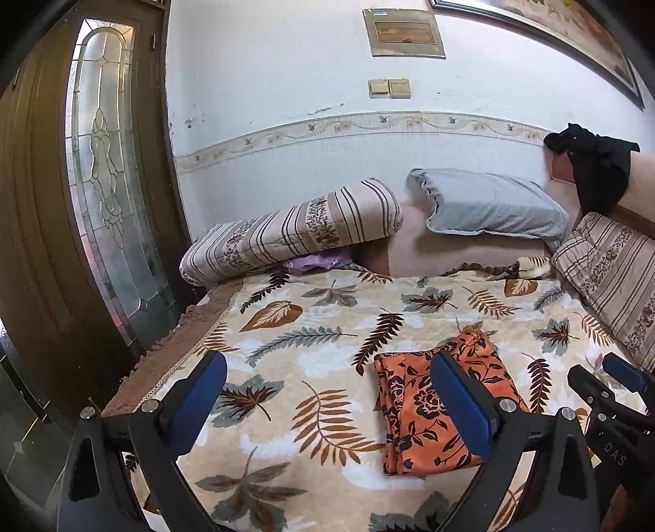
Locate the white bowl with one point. Not in the image.
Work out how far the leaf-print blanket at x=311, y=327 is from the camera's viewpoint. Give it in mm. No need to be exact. 608
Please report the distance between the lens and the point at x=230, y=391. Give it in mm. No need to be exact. 437
